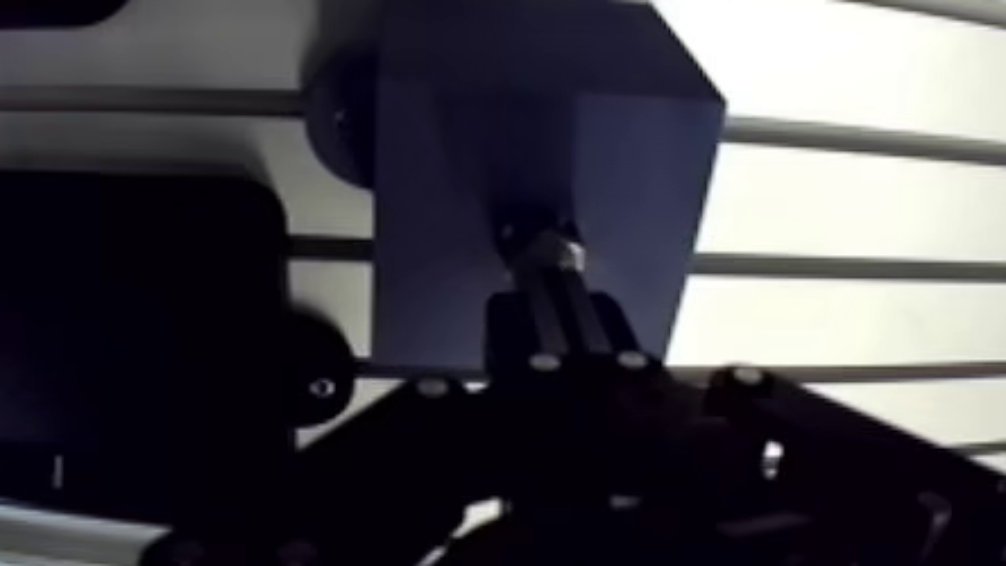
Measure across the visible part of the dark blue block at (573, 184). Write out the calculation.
Real span: about 7.3 cm
Opposite edges: (375, 177), (706, 190)
Span in the image = sqrt((706 - 375)^2 + (190 - 177)^2) = 331 px
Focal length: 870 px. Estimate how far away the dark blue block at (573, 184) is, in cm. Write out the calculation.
Depth = focal length * real span / span in the image = 870 * 7.3 / 331 = 19.2 cm
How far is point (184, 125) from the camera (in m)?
0.259
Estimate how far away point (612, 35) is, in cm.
20.5
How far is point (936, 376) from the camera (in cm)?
30.8
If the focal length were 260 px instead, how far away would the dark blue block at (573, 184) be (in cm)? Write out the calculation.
Depth = focal length * real span / span in the image = 260 * 7.3 / 331 = 5.7 cm
